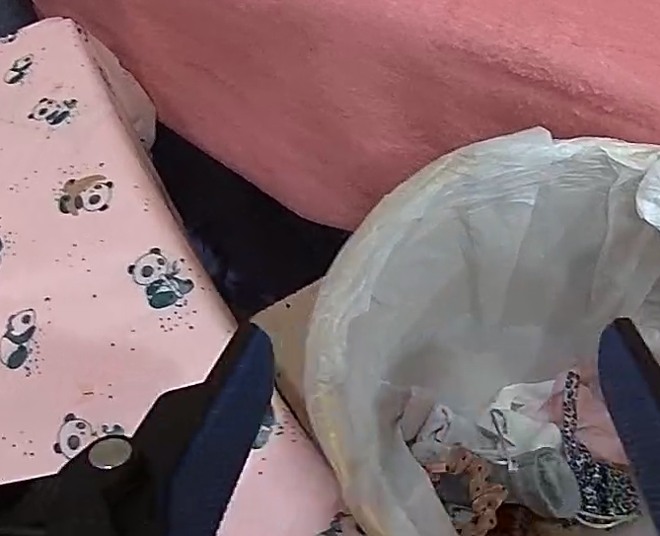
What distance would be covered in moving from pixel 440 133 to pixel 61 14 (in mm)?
437

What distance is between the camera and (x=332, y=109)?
1.355 feet

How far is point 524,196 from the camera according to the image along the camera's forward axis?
0.31 meters

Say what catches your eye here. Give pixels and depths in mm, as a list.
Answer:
- pink-brown scrunchie [482,519]: 330 mm
- white plastic liner [386,277]: 278 mm

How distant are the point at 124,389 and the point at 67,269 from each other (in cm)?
7.6

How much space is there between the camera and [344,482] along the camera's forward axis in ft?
0.72

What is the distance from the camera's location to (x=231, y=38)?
42.7 cm

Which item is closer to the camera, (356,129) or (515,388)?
(356,129)

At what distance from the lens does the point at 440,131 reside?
38.0 centimetres

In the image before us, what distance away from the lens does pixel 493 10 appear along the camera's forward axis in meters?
0.32

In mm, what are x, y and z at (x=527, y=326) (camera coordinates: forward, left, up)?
(420, -140, -44)

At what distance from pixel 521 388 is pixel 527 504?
109mm

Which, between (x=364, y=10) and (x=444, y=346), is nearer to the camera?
(x=364, y=10)

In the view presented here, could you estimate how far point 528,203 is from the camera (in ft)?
1.03

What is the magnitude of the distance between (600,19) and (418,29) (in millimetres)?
110

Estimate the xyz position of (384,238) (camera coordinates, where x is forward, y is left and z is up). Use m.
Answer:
(0.273, -0.024, 0.013)

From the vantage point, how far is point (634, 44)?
0.978 feet

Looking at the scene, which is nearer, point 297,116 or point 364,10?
point 364,10
